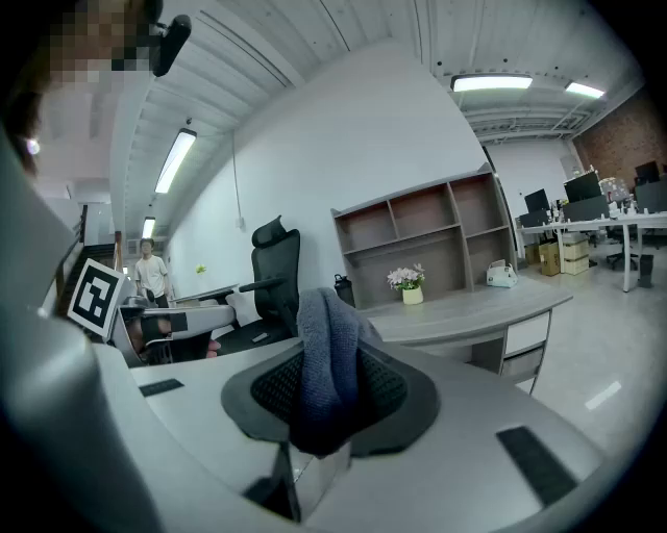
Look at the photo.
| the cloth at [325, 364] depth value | 8.0 centimetres |
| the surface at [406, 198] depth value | 76.6 centimetres |
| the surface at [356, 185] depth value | 91.3 centimetres |
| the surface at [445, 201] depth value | 70.7 centimetres |
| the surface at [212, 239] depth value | 168.2 centimetres |
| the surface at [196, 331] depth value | 12.6 centimetres |
